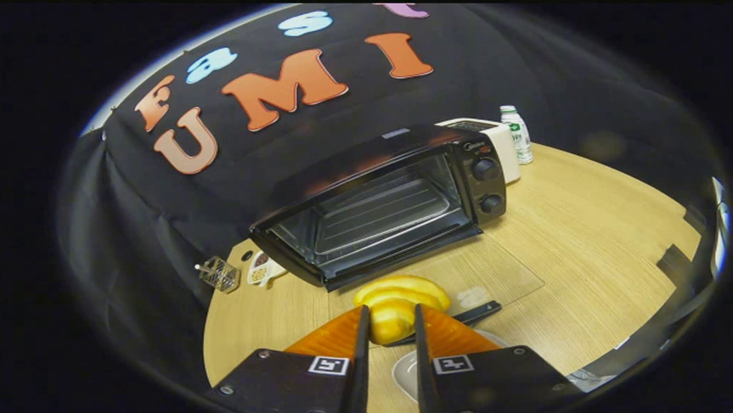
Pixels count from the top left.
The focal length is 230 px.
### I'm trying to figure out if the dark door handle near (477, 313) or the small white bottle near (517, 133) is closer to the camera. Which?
the dark door handle

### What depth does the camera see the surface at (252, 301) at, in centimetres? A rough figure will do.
47 cm

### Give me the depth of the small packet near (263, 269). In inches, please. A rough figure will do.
22 in

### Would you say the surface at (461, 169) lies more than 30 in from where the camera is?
no

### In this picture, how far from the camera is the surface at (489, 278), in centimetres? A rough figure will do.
28 cm

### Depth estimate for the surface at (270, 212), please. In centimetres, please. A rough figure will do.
33 cm

